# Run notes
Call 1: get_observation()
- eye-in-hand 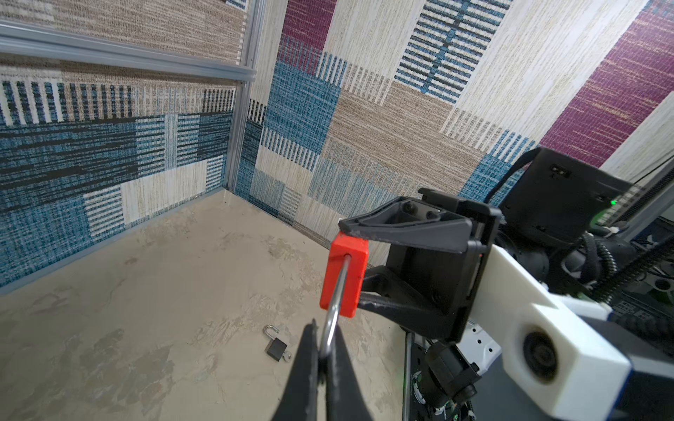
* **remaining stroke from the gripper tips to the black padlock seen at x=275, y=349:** 23.5 centimetres
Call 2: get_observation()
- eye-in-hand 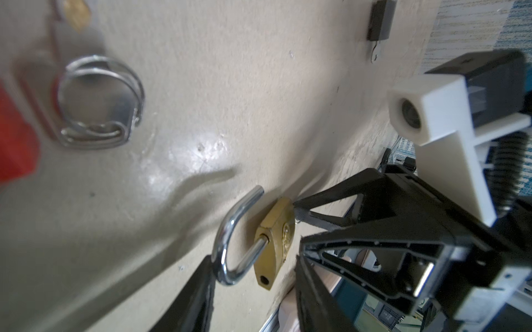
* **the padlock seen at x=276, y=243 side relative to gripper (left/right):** Right
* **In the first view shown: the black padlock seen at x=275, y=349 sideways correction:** Left: 9.0 centimetres
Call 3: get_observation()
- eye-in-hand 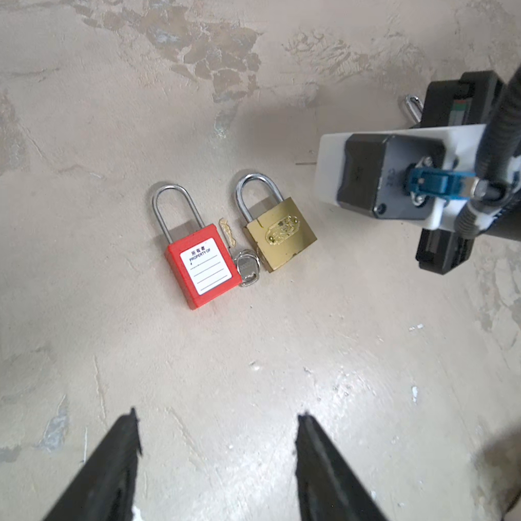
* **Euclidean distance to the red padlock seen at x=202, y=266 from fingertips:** 14.9 centimetres
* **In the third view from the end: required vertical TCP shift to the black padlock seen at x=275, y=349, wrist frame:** Down: 36.1 centimetres
